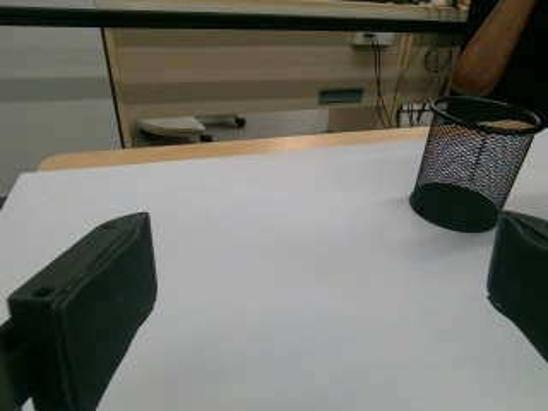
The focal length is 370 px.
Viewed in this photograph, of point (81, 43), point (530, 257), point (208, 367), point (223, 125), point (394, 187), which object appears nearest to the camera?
point (530, 257)

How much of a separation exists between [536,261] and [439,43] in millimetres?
1794

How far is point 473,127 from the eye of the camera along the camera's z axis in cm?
28.3

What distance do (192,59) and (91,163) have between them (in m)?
1.003

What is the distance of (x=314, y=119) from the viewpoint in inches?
91.07

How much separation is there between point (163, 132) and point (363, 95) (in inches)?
39.63

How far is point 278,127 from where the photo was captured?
2.247 meters

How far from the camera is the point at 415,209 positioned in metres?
0.354

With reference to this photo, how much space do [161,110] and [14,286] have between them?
4.104 ft

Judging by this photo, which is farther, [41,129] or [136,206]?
[41,129]

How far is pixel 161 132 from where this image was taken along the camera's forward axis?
1.909 m

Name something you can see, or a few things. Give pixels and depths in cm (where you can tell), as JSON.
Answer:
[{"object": "mesh cup", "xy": [473, 161]}, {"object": "brush handle", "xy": [492, 43], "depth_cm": 24.6}]

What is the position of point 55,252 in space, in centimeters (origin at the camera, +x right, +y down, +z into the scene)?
(-16.3, 3.5, 27.9)

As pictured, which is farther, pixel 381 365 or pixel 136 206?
pixel 136 206

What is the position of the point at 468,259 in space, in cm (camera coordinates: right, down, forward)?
(15.6, 4.3, 29.4)

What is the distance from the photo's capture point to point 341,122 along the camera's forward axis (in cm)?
204.9

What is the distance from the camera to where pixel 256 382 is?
19.8 cm

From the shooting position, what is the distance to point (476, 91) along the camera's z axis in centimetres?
25.3
